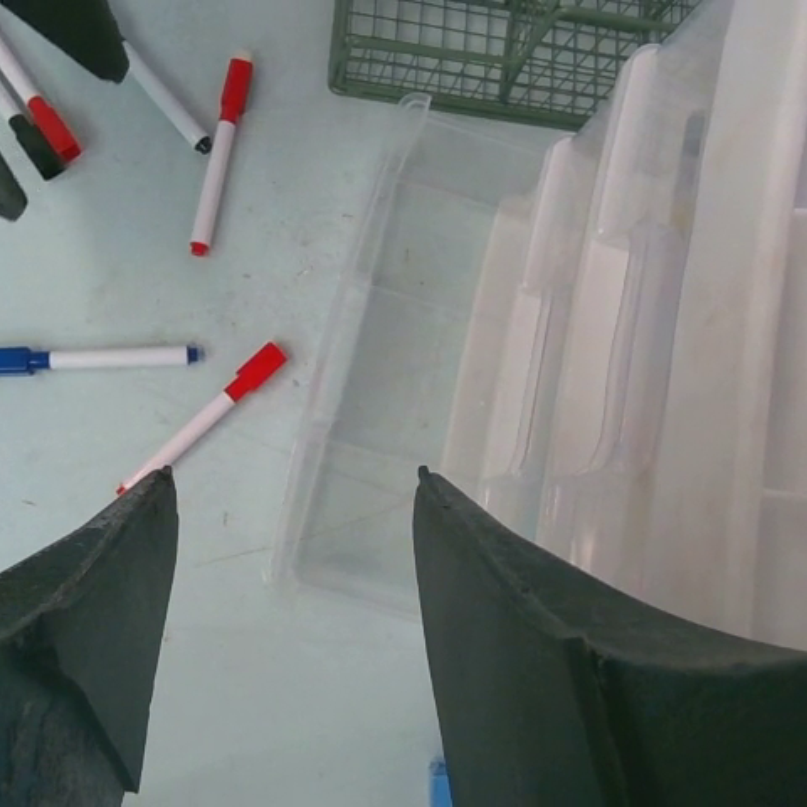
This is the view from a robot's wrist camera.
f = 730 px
Prompt: With image x growing to the right, if the target is the red-capped marker located at (239, 71) and the gripper is at the red marker located at (51, 125), is the error (target x minus gripper x) negative or positive?
a: positive
b: negative
Response: a

Prompt: Which side of the red-capped marker located at (239, 71) would you tap to send it away from the middle of the picture, right or left?
a: left
b: right
Response: b

Prompt: Which half of the picture (left or right) would you mask so that the red marker located at (51, 125) stays visible?
a: left
b: right
Response: b

